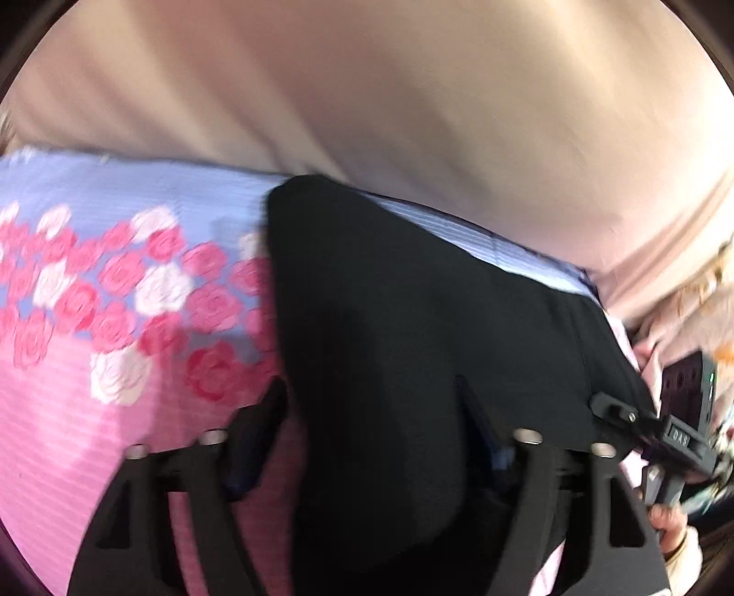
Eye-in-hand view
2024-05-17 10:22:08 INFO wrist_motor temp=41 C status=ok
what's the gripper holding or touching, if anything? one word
Cloth
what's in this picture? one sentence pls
A wrist camera view of dark gripper fingers over a black cloth lying on a pink and blue surface with a rose pattern, with beige fabric behind and another gripper-like device at the right.
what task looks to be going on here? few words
Handling or folding fabric
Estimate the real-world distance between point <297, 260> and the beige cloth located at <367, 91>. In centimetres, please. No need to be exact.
about 12 centimeters
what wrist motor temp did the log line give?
The wrist motor temp was 41 C.
